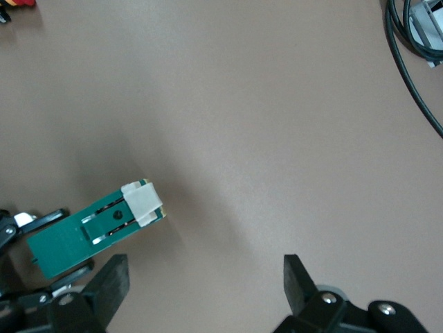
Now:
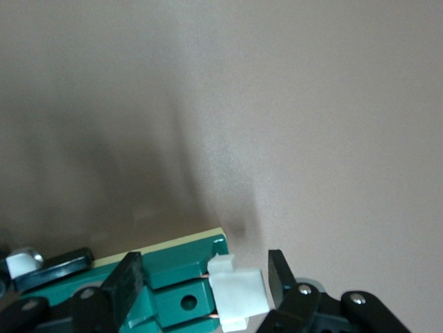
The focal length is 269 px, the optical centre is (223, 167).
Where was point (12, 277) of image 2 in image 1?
[19, 226]
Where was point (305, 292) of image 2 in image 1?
on the gripper
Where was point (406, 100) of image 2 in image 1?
[254, 65]
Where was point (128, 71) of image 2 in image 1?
[67, 98]
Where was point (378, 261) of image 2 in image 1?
[268, 178]
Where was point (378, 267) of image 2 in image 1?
[269, 182]
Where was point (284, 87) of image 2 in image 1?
[165, 80]
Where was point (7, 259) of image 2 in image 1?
[14, 217]
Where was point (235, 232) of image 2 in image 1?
[158, 180]
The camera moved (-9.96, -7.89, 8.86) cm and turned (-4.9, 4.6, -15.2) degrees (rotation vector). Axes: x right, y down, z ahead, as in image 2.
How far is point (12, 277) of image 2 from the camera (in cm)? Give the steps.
In image 1: (19, 226)
Lens distortion: small
Without the rotation = (19, 226) rotated by (4.9, -4.6, 15.2) degrees = (-22, 144)
Shift in y = 144 − 277 = -133 px
Pixels from centre = 144 − 167 = -23 px
Depth = (focal length × move down − pixels from centre × move ahead) ÷ shift = (269 × (-7.89) − (-23) × 8.86) ÷ (-133) = (-2122.41 − (-203.78)) ÷ (-133) = -1918.63 ÷ (-133) = 14.4 cm
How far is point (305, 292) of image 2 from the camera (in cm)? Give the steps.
In image 1: it moves with the camera, so can't triangulate
Estimated depth ≈ 10.7 cm
